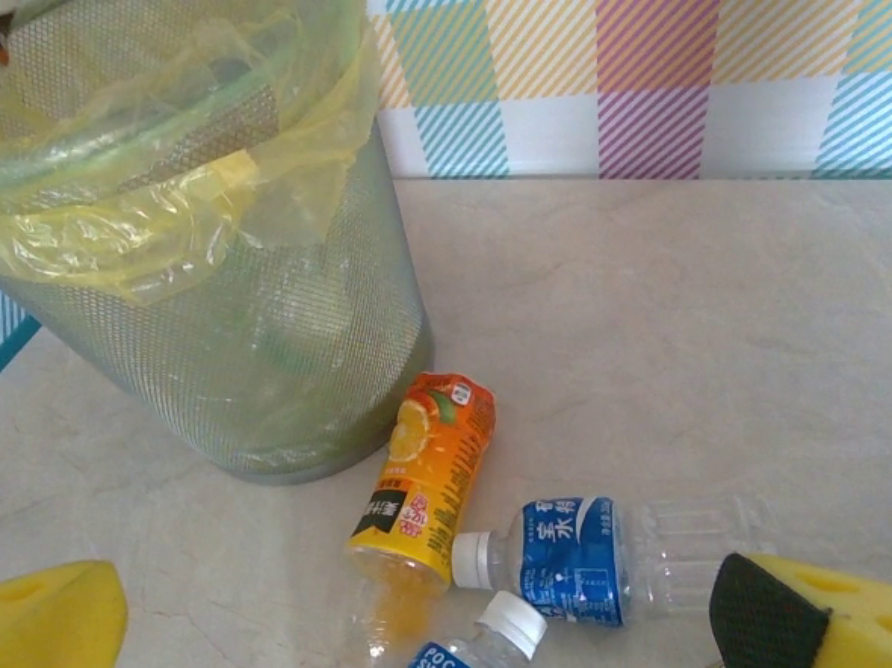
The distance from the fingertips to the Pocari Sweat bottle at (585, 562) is 219 mm.
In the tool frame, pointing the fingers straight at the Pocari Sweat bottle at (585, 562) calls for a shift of 83 mm right and 139 mm down.
